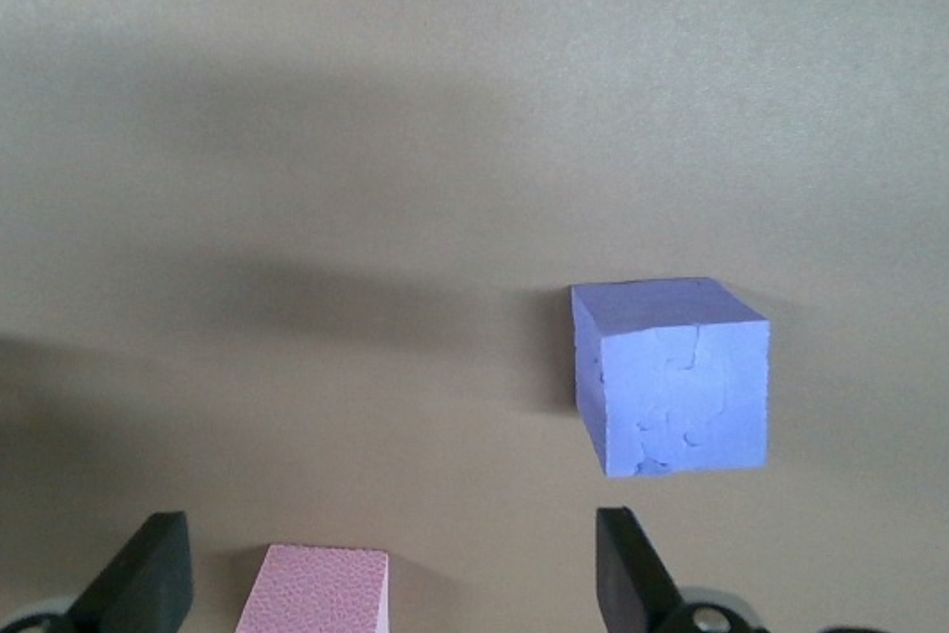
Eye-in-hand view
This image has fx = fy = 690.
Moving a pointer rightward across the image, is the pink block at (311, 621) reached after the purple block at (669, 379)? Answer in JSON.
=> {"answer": "no"}
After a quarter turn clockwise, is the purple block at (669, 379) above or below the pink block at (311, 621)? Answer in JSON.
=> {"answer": "below"}
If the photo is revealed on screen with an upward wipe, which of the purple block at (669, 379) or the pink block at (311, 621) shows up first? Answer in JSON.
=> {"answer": "the pink block"}
